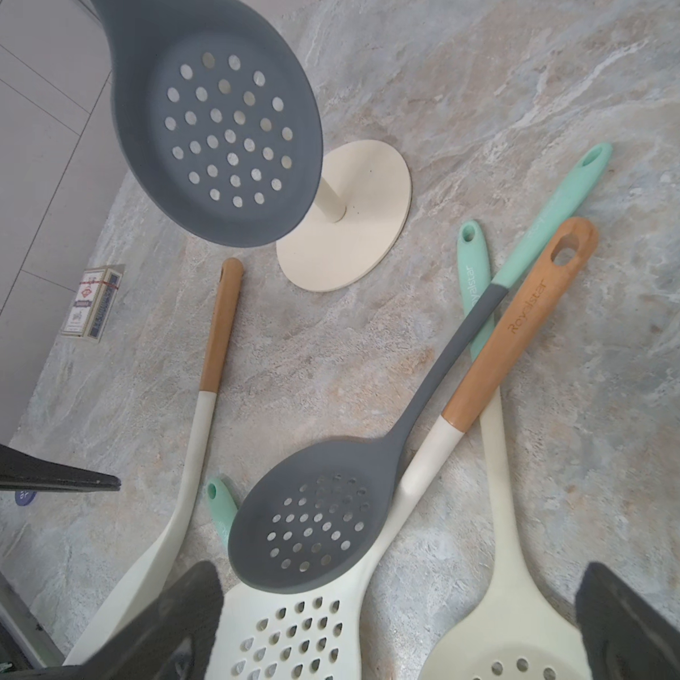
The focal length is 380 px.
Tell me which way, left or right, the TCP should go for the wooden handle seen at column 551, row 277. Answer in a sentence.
For alignment with the wooden handle seen at column 551, row 277, the direction of travel is right.
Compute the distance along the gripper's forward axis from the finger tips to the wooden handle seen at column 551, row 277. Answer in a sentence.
Moving straight along its axis, the tool tip reaches the level of the wooden handle seen at column 551, row 277 after 0.141 m.
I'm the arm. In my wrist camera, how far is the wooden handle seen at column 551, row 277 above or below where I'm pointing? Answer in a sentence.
Relative to where the jaws point in the wrist view, the wooden handle seen at column 551, row 277 is 0.033 m up.
